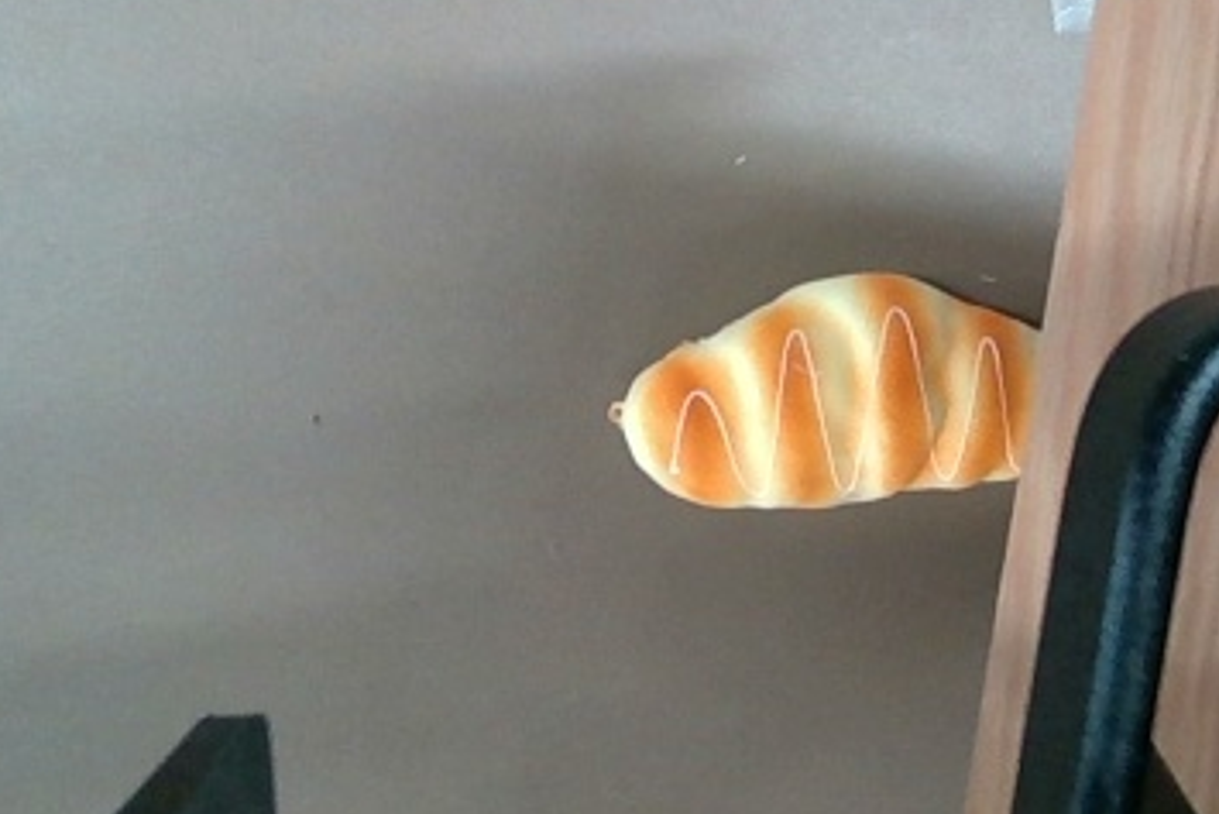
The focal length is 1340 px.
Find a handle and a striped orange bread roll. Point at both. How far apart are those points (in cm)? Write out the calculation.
Handle: pixel (1121, 602), depth: about 12.0 cm
Striped orange bread roll: pixel (815, 400), depth: about 35.2 cm
Gap in the image plane: about 1.9 cm
Depth gap = 35.2 - 12.0 = 23.2 cm
Straight-line distance = sqrt(gap in the image plane^2 + depth gap^2) = sqrt(1.9^2 + 23.2^2) = 23.3 cm
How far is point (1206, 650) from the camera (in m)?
0.170
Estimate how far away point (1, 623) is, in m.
0.345
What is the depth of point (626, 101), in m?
0.373
